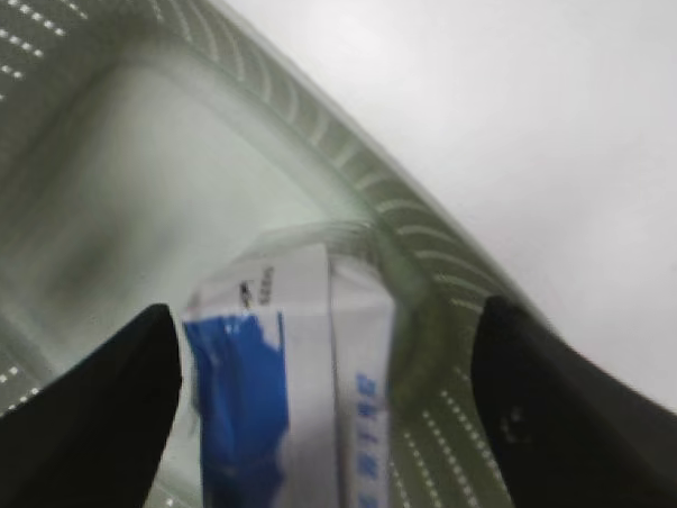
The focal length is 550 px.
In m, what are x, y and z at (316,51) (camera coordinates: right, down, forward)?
(-0.010, -0.092, 0.248)

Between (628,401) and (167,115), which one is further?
(167,115)

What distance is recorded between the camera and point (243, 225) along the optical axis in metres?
0.238

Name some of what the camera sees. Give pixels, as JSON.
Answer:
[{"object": "carton", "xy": [299, 377]}, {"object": "basket wall", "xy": [421, 265]}]

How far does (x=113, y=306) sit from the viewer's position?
250 mm

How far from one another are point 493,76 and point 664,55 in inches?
2.89

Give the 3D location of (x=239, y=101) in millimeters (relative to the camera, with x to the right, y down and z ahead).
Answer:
(-41, -64, 229)

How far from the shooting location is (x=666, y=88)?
246mm

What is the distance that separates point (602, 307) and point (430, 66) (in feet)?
0.460

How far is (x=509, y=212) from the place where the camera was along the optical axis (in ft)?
0.863

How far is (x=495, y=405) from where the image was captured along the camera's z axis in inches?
4.33

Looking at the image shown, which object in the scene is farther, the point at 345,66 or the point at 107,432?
the point at 345,66

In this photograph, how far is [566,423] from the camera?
82mm

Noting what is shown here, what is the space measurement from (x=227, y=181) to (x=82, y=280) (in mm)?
81

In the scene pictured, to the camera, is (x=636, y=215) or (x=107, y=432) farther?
(x=636, y=215)

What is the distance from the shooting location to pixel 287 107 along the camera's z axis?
0.234 metres

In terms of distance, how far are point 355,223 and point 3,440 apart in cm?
17.7

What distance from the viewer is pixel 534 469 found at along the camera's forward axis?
9.5 cm
